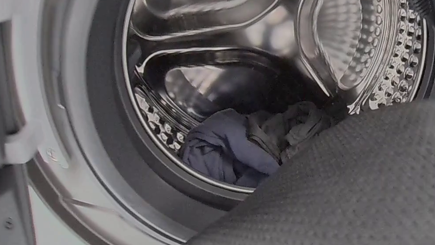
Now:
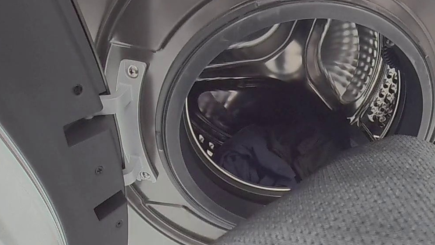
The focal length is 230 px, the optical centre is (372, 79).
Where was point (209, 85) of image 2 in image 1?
[179, 58]
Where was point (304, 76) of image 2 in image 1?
[296, 51]
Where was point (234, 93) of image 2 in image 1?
[210, 71]
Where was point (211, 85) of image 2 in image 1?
[182, 58]
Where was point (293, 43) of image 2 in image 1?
[282, 9]
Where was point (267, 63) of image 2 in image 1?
[251, 31]
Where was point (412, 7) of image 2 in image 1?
out of view
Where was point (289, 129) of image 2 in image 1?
[277, 113]
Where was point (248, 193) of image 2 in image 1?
[216, 198]
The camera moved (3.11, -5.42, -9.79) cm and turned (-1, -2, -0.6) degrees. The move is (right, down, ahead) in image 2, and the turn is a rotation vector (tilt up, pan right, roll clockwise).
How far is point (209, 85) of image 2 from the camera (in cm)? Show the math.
Same point in image 1: (179, 58)
Lens distortion: too large to triangulate
Estimated depth ≈ 41.3 cm
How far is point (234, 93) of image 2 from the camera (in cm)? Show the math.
Same point in image 1: (210, 71)
Lens distortion: too large to triangulate
Estimated depth ≈ 44.8 cm
